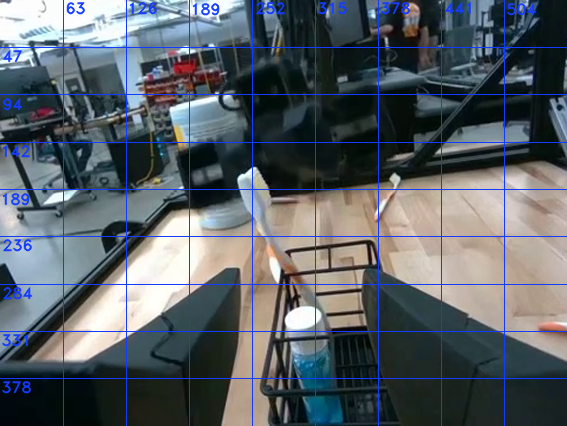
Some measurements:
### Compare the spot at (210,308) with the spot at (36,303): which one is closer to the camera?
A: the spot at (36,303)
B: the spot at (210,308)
B

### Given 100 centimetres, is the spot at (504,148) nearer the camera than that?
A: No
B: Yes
B

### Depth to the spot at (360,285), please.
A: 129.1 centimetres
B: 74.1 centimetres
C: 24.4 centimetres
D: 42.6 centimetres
D

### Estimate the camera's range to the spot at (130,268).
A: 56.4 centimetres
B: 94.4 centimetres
A

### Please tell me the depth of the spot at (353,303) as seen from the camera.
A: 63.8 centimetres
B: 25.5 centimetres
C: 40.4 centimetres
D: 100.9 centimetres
C

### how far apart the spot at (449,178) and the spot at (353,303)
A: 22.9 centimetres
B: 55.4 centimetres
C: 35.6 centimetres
C

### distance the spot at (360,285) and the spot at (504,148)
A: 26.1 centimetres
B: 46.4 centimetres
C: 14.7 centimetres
B

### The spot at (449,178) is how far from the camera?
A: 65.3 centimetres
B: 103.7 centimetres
A

